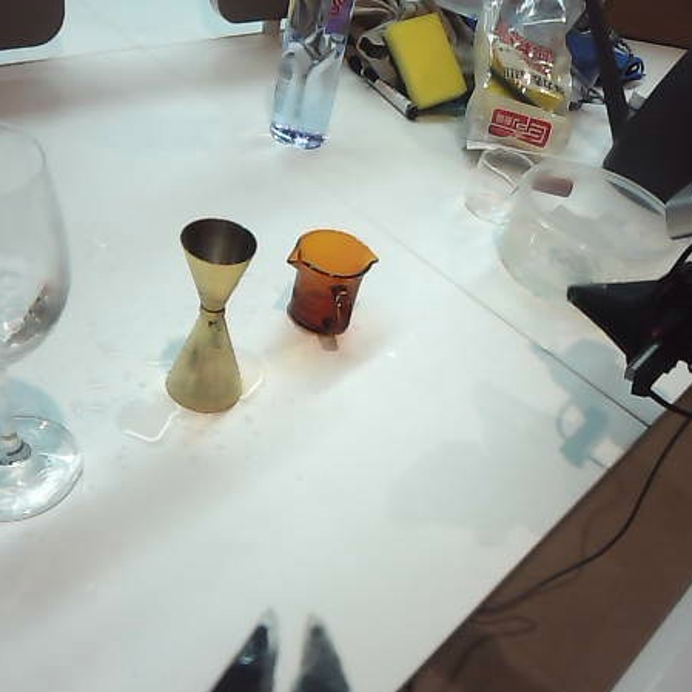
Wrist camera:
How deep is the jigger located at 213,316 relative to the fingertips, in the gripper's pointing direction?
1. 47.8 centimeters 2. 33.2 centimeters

2

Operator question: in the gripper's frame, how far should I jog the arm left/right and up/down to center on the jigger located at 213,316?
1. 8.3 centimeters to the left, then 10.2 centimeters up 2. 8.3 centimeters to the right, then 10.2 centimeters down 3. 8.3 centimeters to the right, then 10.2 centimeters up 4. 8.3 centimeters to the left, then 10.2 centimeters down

4

